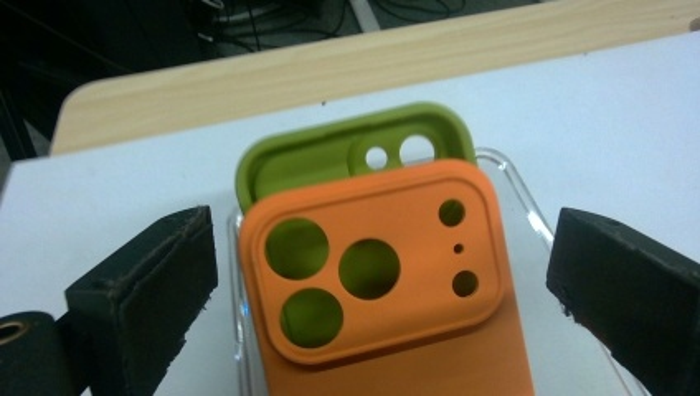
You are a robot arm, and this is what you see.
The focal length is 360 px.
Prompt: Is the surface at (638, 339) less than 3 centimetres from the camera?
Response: No.

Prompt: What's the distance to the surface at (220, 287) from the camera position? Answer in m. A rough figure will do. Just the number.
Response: 0.18

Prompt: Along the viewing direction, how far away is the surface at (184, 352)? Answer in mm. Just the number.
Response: 169

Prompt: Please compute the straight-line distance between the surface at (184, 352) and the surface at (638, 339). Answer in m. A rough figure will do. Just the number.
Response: 0.17

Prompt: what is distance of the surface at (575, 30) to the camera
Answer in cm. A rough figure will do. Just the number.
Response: 32

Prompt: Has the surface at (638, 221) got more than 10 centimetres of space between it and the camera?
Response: Yes.

